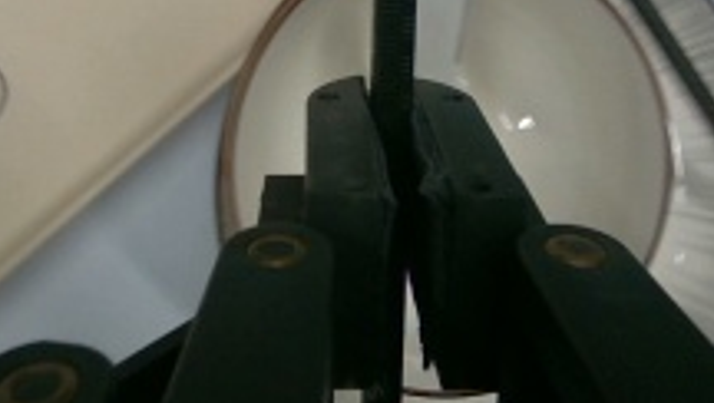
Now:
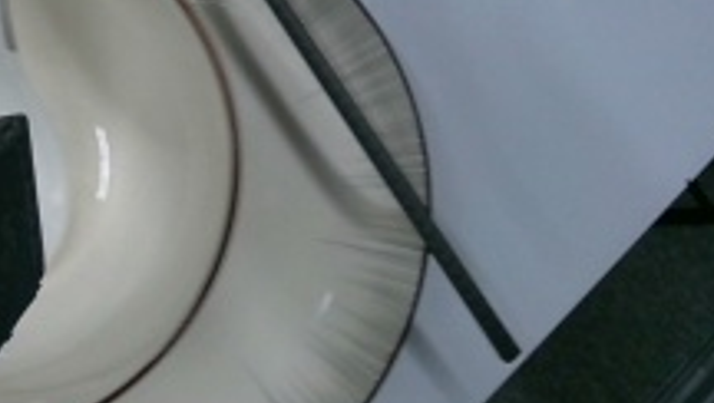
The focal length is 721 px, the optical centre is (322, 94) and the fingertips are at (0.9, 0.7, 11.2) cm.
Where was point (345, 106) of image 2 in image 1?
[686, 87]
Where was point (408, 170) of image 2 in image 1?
out of view
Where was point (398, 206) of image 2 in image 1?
out of view
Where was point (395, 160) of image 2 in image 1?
out of view
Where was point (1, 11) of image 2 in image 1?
[460, 32]
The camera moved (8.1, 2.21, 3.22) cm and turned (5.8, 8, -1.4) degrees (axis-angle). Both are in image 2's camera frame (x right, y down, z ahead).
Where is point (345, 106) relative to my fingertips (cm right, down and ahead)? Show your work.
In image 1: (686, 87)
Lens distortion: small
Corrected for the turn = (686, 87) rotated by (-5.8, -8, 1.4) degrees = (568, 166)
Disparity in x = 568 - 345 = 223 px
Pixels from centre = 568 - 322 = 246 px
Depth = (focal length × move right - pixels from centre × move ahead) / disparity = (721 × 8.1 - 246 × 3.22) / 223 = (5840.1 - 792.12) / 223 = 5047.98 / 223 = 22.6 cm
Right of the camera = (x - centre x) × depth / focal length = (345 - 322) × 22.6 / 721 = 0.7 cm
Down from the camera = (y - centre y) × depth / focal length = (106 - 94) × 22.6 / 721 = 0.4 cm
Offset = (right, down, depth) - fingertips = (0.7, 0.4, 22.6) - (0.9, 0.7, 11.2) = (-0.2, -0.3, 11.4) cm
Would the fingertips close on that exact spot? no
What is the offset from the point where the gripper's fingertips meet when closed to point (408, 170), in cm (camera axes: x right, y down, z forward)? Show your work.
In image 1: out of view, so can't triangulate
Depth by eye ≈ 22.1 cm
Right of the camera = (x - centre x) × depth / focal length = (408 - 322) × 22.1 / 721 = 2.6 cm
Down from the camera = (y - centre y) × depth / focal length = (170 - 94) × 22.1 / 721 = 2.3 cm
Offset = (right, down, depth) - fingertips = (2.6, 2.3, 22.1) - (0.9, 0.7, 11.2) = (1.7, 1.6, 10.9) cm
Would the fingertips close on that exact spot? no
